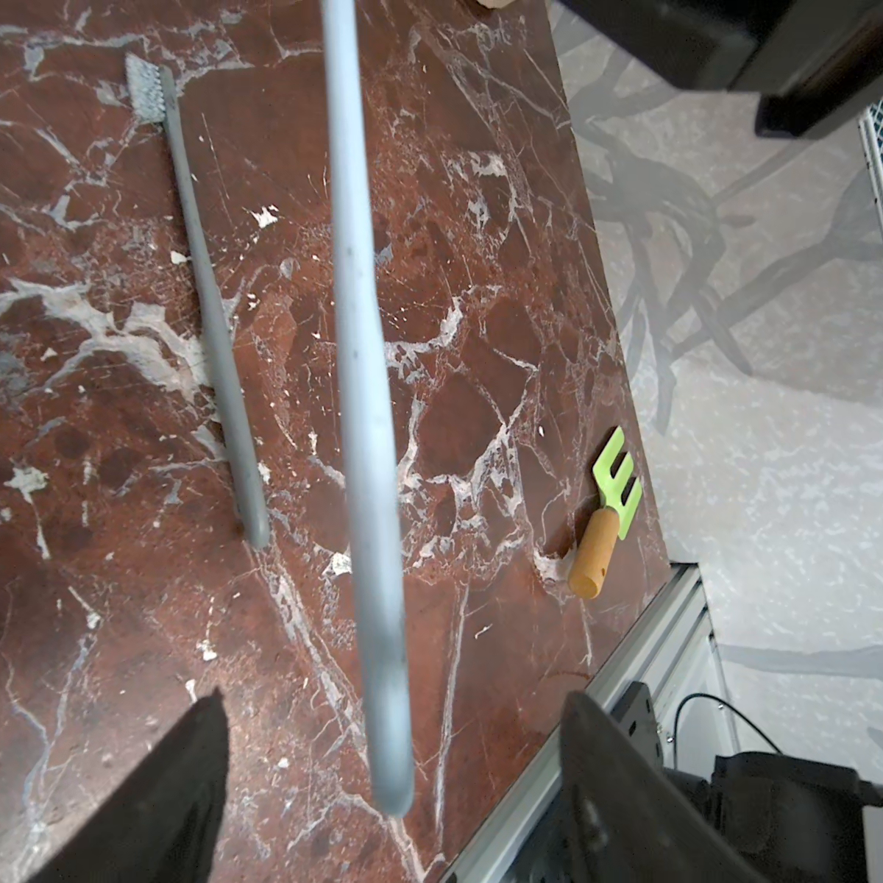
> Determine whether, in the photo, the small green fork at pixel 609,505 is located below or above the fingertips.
above
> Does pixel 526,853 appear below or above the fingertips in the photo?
below
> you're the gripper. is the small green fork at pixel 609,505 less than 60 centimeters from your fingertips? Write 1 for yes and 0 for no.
1
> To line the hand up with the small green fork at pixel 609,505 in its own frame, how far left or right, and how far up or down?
18.7 centimeters to the right, 15.1 centimeters down
